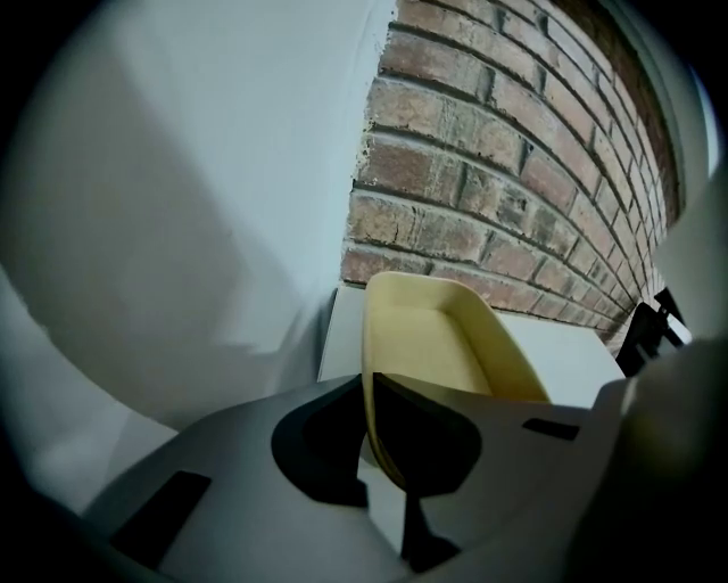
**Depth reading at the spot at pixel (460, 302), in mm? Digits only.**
163

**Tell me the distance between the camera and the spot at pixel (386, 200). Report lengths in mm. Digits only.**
165

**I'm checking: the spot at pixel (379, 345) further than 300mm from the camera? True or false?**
false

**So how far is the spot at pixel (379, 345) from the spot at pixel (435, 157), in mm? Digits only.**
187

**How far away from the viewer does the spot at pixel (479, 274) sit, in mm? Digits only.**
212

